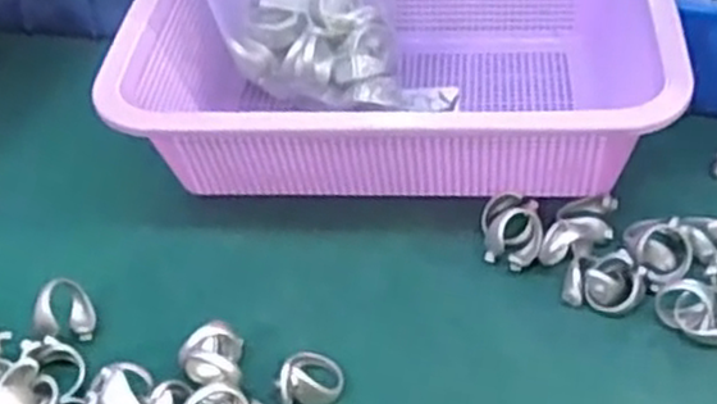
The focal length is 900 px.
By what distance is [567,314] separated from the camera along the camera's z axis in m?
0.386

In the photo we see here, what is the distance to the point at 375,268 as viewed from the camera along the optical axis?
418mm

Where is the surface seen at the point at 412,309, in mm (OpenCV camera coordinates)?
(24, 47, 398)

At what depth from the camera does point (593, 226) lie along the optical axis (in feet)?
1.346

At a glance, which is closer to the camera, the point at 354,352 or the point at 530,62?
the point at 354,352

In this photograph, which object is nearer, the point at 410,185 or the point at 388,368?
the point at 388,368

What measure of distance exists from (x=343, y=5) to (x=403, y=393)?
22.6cm

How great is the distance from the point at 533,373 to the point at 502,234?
2.59 inches

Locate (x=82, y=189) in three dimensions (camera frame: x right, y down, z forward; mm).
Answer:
(-144, -7, 475)

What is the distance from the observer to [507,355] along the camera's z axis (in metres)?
0.375

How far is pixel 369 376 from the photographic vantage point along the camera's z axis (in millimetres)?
374

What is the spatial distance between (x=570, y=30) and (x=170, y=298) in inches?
10.92

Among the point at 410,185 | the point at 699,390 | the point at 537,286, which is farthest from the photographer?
the point at 410,185

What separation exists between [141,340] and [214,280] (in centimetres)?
4.5

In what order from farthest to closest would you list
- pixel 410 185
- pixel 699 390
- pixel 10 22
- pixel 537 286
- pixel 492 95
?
pixel 10 22
pixel 492 95
pixel 410 185
pixel 537 286
pixel 699 390

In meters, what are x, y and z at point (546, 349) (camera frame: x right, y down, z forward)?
(0.078, 0.061, 0.376)

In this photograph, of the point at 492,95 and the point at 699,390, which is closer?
the point at 699,390

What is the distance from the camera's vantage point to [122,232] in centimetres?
45.0

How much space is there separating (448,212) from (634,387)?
121mm

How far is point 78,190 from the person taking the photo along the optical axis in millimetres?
474

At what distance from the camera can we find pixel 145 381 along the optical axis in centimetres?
35.8

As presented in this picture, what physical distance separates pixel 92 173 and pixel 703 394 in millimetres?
318

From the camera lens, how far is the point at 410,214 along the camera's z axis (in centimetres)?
43.6
